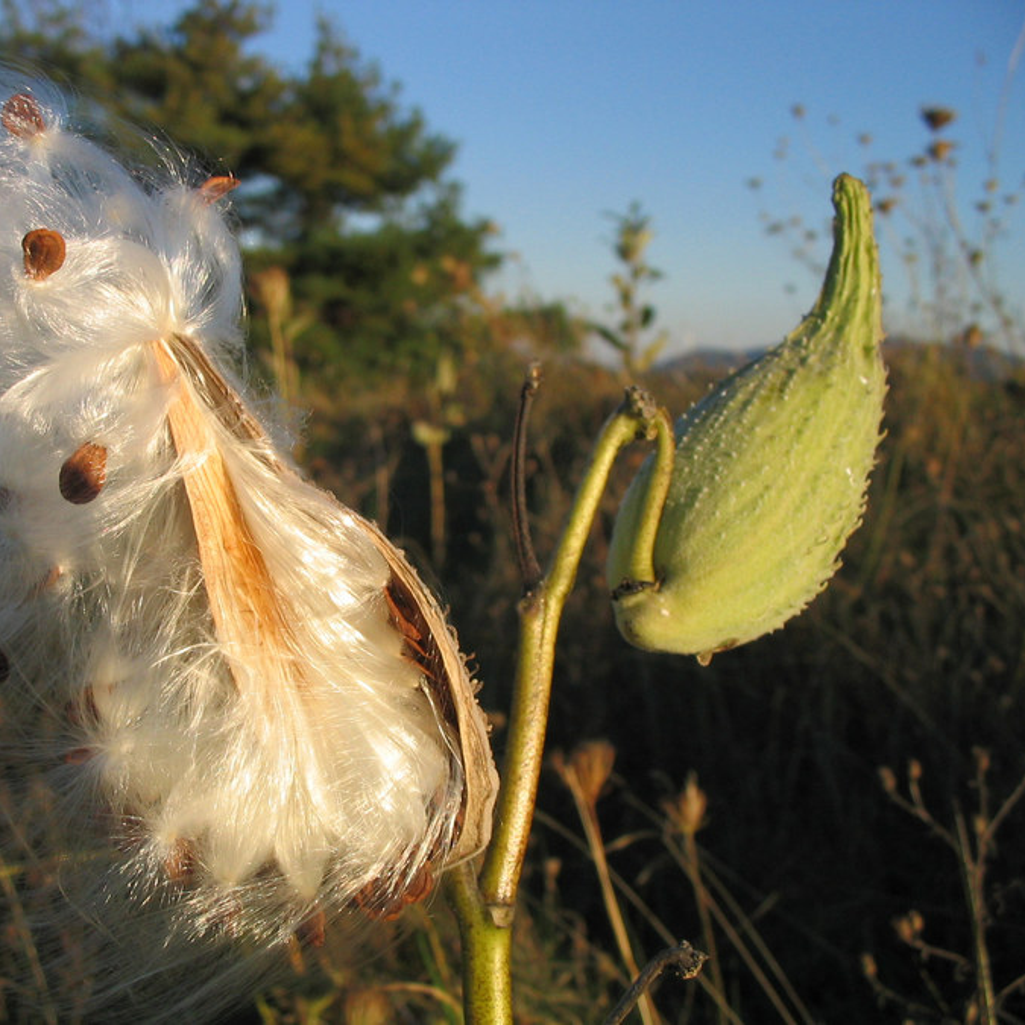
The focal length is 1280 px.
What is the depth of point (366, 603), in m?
0.265
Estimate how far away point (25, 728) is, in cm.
32.6
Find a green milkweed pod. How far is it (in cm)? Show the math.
Pixel: (766, 471)
Edge pixels: (665, 649), (870, 202)
Size in the image = √((870 - 665)² + (649 - 202)²) = 492 px
Real size ≈ 9.8 cm
Depth = focal length · real size / size in the image = 1280 · 9.8 / 492 = 25.5 cm
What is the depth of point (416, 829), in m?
0.264
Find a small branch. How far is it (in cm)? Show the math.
Pixel: (544, 652)
Edge pixels: (485, 898), (630, 387)
Size in the image = √((630 - 485)² + (898 - 387)²) = 531 px
Real size ≈ 10.2 cm
Depth = focal length · real size / size in the image = 1280 · 10.2 / 531 = 24.6 cm
